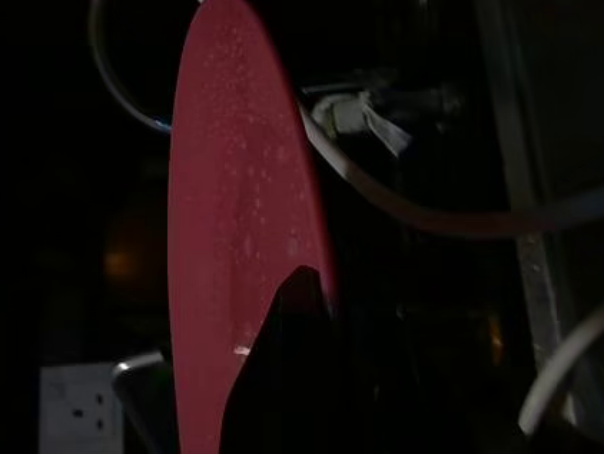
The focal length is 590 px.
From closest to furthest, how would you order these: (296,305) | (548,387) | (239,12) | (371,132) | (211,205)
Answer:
(296,305) → (239,12) → (211,205) → (548,387) → (371,132)

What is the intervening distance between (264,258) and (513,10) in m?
0.373

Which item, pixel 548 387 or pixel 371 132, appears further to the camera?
pixel 371 132

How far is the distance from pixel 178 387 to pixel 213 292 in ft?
0.193

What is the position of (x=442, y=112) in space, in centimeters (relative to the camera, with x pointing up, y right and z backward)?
(10.0, 12.1, -50.2)

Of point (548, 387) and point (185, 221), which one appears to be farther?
point (548, 387)

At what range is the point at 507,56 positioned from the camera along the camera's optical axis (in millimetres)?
447

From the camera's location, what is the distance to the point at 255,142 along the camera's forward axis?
0.166 metres

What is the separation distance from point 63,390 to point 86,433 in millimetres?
44

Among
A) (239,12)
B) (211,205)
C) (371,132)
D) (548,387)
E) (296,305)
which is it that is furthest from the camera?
(371,132)

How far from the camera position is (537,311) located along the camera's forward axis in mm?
391

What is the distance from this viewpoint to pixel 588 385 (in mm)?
351

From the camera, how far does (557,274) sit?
384 millimetres

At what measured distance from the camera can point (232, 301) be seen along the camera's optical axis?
7.89 inches

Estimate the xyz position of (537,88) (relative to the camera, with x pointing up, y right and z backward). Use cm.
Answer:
(10.3, 17.4, -43.0)

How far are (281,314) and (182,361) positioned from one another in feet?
0.562

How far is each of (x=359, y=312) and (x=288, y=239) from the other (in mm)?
67

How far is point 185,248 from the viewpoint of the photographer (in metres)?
0.239

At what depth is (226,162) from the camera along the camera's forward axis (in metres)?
0.192

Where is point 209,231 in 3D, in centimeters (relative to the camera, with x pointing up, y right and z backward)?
(-0.1, -3.4, -21.4)

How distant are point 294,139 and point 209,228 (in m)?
0.116

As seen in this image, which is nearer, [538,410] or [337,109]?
[538,410]

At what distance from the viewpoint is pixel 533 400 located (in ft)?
1.186
